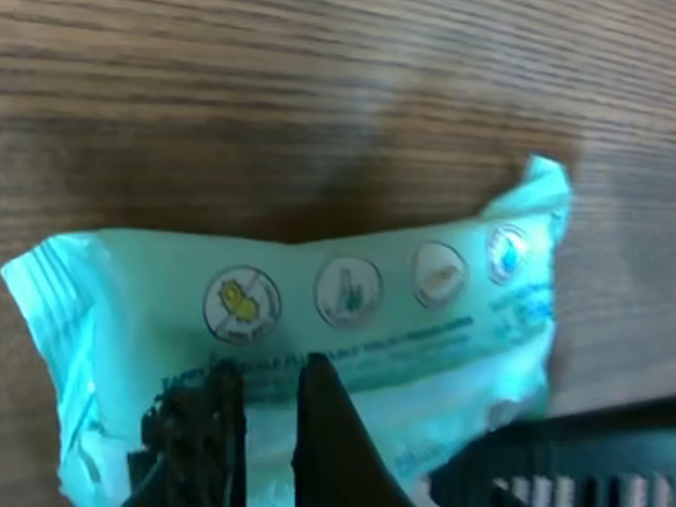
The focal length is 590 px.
How far should the hand move laterally to line up with the package at [421, 303]?
A) right by 31 mm B) left by 31 mm
Answer: A
What is the forward (approach-axis) distance from the jaw tips to the package at [421, 303]?
A) 29 mm B) 63 mm C) 139 mm
Answer: A
